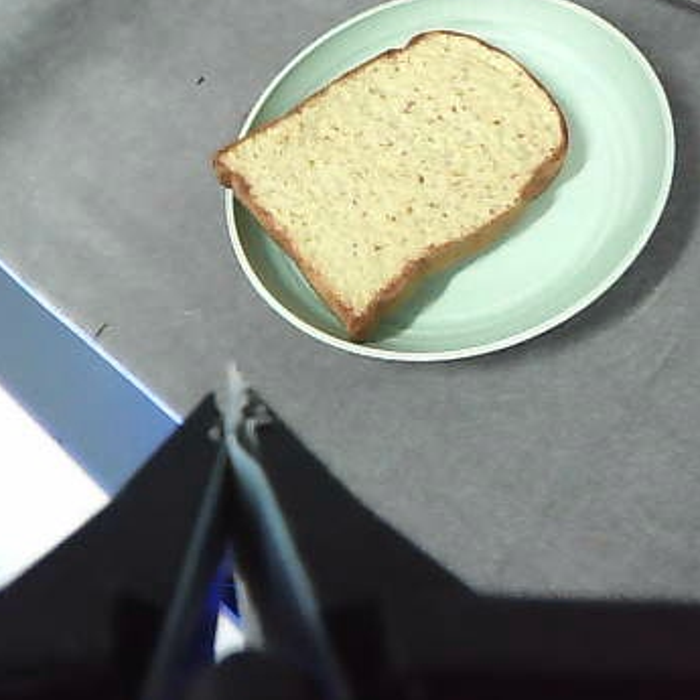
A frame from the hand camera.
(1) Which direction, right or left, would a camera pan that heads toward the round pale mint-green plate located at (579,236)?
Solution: Right.
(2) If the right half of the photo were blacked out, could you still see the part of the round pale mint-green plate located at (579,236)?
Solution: No.
